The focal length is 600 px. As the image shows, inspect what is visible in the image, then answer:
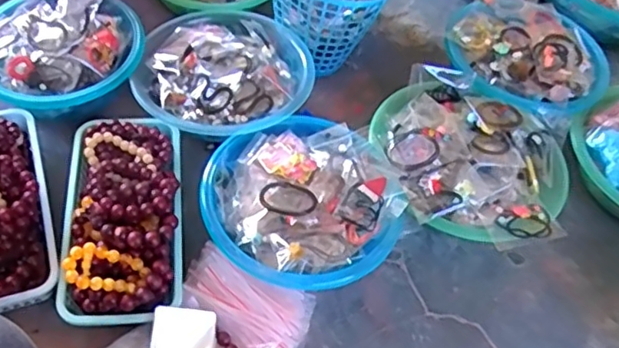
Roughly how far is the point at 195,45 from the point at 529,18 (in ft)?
1.632

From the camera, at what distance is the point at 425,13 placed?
1.019 m

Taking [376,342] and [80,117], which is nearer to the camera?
[376,342]

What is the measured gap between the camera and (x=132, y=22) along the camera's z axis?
79.1 centimetres

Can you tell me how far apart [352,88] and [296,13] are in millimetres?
147

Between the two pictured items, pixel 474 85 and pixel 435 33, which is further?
pixel 435 33

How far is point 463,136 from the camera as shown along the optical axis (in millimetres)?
747

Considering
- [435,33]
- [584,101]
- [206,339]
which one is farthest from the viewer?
[435,33]

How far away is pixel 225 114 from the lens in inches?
29.41

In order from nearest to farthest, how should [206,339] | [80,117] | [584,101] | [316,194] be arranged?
[206,339] < [316,194] < [80,117] < [584,101]

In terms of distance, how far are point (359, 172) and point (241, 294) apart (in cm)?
19.6

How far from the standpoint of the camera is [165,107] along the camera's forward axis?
0.743 metres

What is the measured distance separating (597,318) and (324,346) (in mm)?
325

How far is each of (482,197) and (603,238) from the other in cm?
19.5

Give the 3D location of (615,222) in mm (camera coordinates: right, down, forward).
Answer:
(384, 61, 802)

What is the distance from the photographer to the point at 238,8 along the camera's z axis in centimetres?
86.8

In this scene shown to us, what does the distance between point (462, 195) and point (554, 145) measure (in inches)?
5.55

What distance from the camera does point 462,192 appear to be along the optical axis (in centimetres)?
71.2

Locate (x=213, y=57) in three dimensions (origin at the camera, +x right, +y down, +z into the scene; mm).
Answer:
(-128, -156, 783)

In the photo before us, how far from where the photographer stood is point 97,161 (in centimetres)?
65.0

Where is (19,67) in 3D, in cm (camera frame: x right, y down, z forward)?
(-37.2, -13.7, 72.9)

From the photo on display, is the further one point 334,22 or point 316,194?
point 334,22

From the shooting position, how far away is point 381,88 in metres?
0.900
